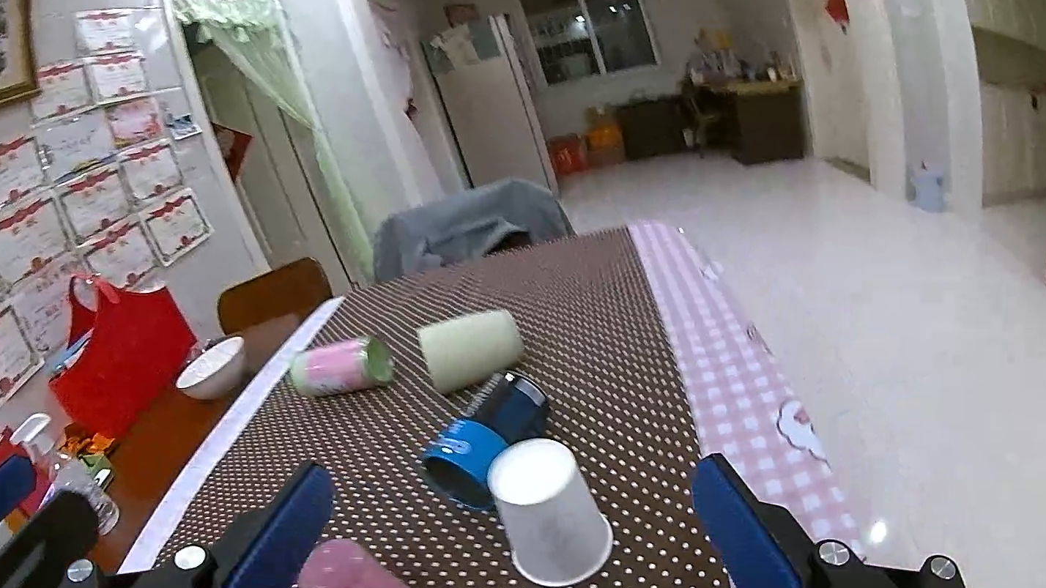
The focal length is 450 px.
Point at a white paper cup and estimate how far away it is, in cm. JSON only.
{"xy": [556, 528], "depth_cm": 25.2}
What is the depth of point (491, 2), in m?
3.817
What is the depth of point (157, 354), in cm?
87.3
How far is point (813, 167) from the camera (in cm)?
293.6
